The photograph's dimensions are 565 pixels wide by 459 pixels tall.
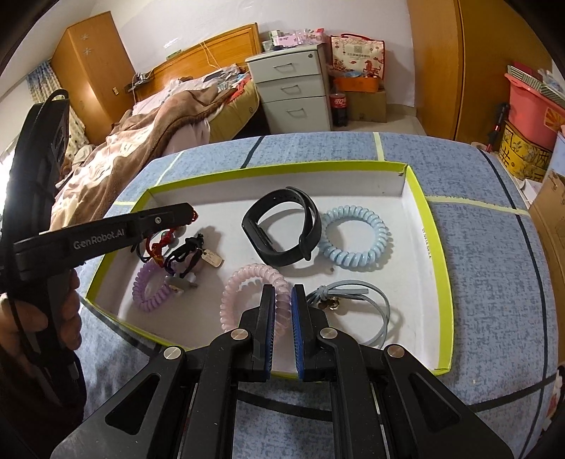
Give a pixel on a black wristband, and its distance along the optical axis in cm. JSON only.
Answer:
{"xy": [282, 226], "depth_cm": 17.7}

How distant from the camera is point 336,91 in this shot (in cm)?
112.4

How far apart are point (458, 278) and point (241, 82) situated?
1.425 metres

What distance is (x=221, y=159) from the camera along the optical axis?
10.78 inches

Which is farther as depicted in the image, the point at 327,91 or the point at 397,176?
the point at 327,91

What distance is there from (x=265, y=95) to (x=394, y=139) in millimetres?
1122

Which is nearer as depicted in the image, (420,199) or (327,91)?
(420,199)

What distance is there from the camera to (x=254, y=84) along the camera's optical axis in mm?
1007

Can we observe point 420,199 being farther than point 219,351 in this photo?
Yes

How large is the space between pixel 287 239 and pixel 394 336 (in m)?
0.104

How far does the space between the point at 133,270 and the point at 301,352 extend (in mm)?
204

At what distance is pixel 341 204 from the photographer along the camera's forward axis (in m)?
0.177

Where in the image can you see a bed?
[148,134]

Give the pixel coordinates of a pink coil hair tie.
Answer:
[244, 282]

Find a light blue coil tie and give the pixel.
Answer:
[355,238]

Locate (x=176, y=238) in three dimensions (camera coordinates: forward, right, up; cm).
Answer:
(20.0, -10.4, -0.1)

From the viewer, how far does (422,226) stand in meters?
0.125

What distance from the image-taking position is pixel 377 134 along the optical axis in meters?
0.230

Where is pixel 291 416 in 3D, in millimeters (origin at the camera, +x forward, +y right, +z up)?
(92, 6, -101)

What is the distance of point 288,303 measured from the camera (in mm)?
118

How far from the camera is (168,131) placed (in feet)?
1.999

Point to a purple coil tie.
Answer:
(150,288)
